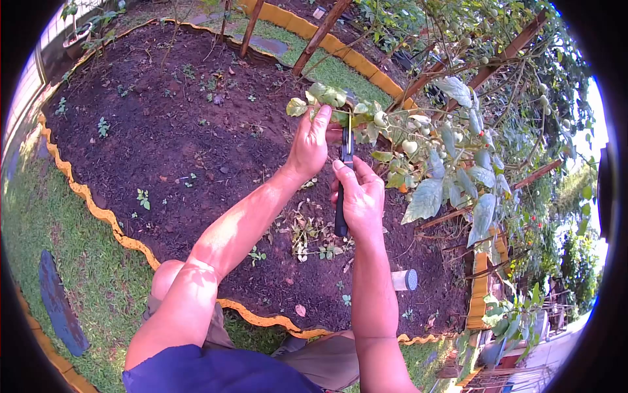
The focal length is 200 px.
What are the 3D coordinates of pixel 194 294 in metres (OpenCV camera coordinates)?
(-0.157, 0.143, 0.222)

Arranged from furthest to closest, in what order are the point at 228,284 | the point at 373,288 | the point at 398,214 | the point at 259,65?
the point at 398,214 > the point at 259,65 > the point at 228,284 > the point at 373,288

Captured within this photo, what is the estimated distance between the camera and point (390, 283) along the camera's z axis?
0.954 feet

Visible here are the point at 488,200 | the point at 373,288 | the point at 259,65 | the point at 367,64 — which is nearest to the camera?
the point at 488,200

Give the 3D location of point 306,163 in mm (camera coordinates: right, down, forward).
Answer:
(0, -43, 295)

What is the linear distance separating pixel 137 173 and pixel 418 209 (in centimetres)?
74.4

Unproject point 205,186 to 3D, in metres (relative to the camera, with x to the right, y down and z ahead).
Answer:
(-0.327, -0.019, 0.588)

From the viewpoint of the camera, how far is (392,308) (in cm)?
29.0

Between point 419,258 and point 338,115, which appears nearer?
point 338,115

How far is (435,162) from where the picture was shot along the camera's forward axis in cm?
13.1

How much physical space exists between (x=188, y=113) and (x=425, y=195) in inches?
32.78

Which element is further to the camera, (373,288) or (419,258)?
(419,258)

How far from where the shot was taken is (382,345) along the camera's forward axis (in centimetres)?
25.7

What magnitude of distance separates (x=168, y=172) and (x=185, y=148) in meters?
0.104

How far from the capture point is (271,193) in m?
0.309

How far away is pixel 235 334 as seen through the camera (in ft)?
1.919

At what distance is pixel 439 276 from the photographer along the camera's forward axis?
1036mm

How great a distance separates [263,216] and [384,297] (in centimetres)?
24.5

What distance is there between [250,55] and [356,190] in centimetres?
96.5

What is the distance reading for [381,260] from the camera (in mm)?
280

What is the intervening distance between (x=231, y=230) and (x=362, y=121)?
0.267 meters

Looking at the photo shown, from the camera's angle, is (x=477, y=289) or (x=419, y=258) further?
(x=477, y=289)

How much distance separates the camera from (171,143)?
58.1 centimetres
